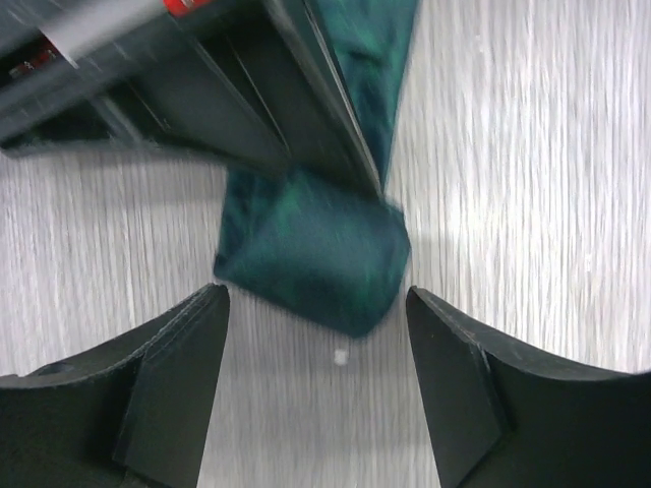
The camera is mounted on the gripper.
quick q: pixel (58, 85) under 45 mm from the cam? no
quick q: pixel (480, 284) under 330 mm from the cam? yes
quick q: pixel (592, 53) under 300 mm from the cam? yes
